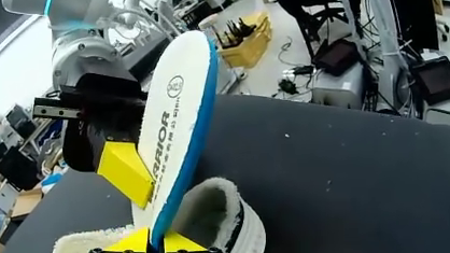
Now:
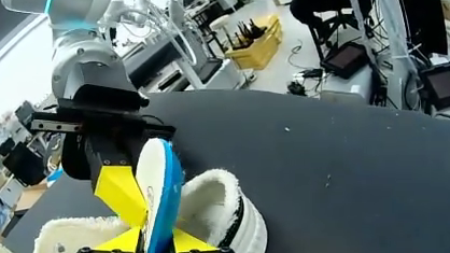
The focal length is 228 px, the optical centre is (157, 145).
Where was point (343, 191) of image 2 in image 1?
[341, 195]
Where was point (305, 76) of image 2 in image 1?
[295, 73]
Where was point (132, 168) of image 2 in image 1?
moved
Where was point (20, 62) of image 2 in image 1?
[10, 67]
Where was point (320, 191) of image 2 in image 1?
[319, 195]
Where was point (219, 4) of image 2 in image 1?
[207, 3]
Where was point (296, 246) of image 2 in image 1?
[299, 248]
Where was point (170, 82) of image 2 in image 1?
hidden
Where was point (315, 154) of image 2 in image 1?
[314, 160]
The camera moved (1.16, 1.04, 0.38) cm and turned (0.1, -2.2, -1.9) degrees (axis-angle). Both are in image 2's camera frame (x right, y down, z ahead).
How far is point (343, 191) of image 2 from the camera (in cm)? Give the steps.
Match in image 1: (341, 195)
Lens distortion: too large to triangulate
Depth by eye ≈ 11.9 cm
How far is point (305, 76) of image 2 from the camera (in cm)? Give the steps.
Match in image 1: (295, 73)
Lens distortion: too large to triangulate
Depth by eye ≈ 140.6 cm
